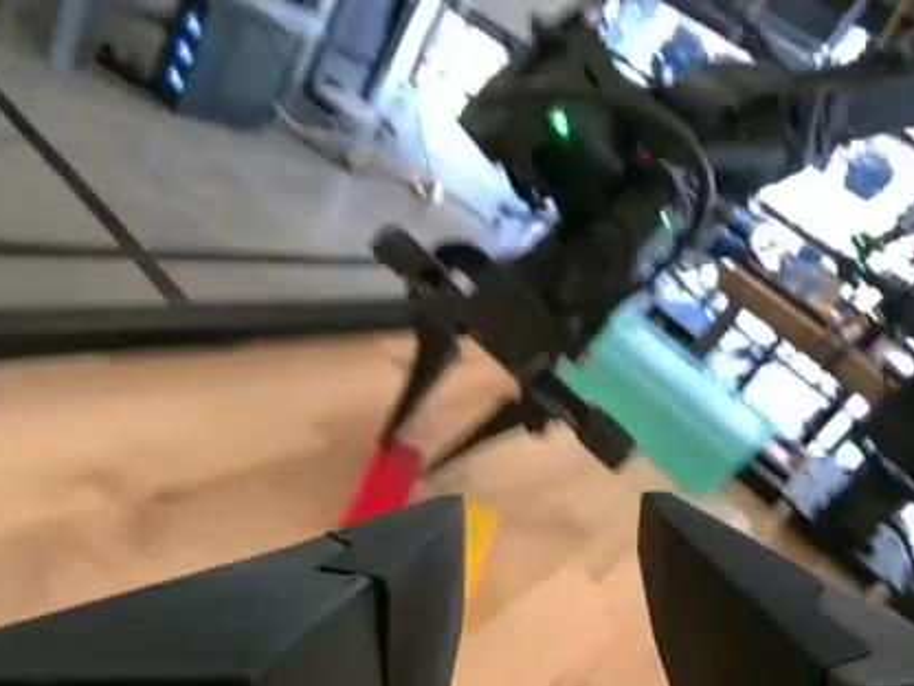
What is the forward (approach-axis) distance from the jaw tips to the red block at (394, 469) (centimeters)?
25.6 cm.
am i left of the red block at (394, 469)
No.
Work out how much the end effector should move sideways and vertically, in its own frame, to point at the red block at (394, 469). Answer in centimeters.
Left 6.1 cm and down 11.1 cm.
